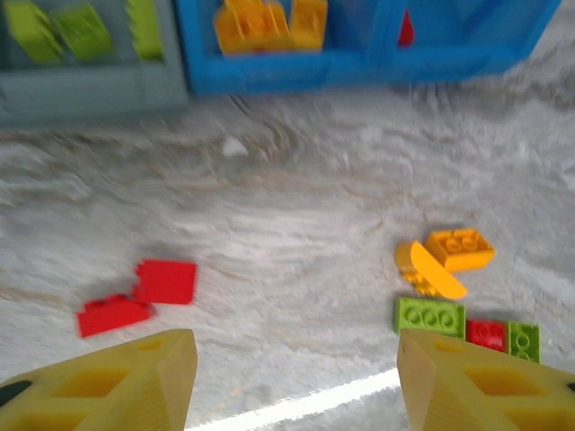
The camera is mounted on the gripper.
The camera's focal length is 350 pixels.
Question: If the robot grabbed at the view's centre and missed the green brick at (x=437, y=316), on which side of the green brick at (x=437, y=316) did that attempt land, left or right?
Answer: left

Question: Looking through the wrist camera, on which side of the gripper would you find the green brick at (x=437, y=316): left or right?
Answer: right

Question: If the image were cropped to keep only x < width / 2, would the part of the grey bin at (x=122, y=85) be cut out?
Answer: no

